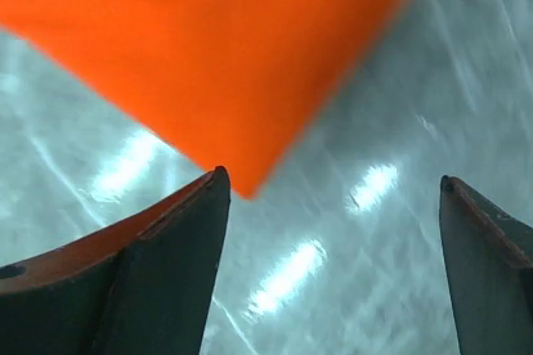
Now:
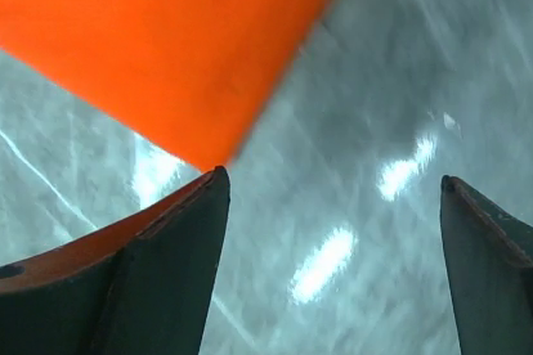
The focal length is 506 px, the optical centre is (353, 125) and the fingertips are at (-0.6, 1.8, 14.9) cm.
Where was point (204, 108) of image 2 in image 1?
[239, 127]
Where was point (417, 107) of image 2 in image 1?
[439, 145]
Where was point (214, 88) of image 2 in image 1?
[253, 112]
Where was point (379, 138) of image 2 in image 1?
[401, 172]
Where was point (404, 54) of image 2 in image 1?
[431, 95]
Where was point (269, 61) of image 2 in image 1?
[308, 92]
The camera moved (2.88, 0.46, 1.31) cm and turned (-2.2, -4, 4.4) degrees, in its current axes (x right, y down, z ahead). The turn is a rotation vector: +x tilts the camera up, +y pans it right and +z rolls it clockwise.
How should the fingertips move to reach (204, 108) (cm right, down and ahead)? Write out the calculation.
Match in image 1: (239, 127)
Lens distortion: small
With the camera's turn undone = (239, 127) rotated by (2.2, 4, -4.4) degrees = (275, 115)
Disparity in x = 275 - 204 = 71 px
Pixels from centre = 275 - 353 = -78 px
Depth = (focal length × move right - pixels from centre × move ahead) / disparity = (506 × 2.88 - (-78) × 1.31) / 71 = (1457.28 - (-102.18)) / 71 = 1559.46 / 71 = 22.0 cm
Right of the camera = (x - centre x) × depth / focal length = (204 - 353) × 22.0 / 506 = -6.5 cm
Down from the camera = (y - centre y) × depth / focal length = (108 - 125) × 22.0 / 506 = -0.7 cm
From the fingertips = (right, down, depth) - fingertips = (-6.5, -0.7, 22.0) - (-0.6, 1.8, 14.9) = (-5.9, -2.5, 7.1) cm
Is that point where the fingertips would close? no
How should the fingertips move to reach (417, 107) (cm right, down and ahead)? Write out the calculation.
Match in image 1: (439, 145)
Lens distortion: small
With the camera's turn undone = (439, 145) rotated by (2.2, 4, -4.4) degrees = (476, 118)
Disparity in x = 476 - 417 = 59 px
Pixels from centre = 476 - 353 = 123 px
Depth = (focal length × move right - pixels from centre × move ahead) / disparity = (506 × 2.88 - 123 × 1.31) / 59 = (1457.28 - 161.13) / 59 = 1296.15 / 59 = 22.0 cm
Right of the camera = (x - centre x) × depth / focal length = (417 - 353) × 22.0 / 506 = 2.8 cm
Down from the camera = (y - centre y) × depth / focal length = (107 - 125) × 22.0 / 506 = -0.8 cm
From the fingertips = (right, down, depth) - fingertips = (2.8, -0.8, 22.0) - (-0.6, 1.8, 14.9) = (3.4, -2.6, 7.1) cm
Is that point where the fingertips would close? no
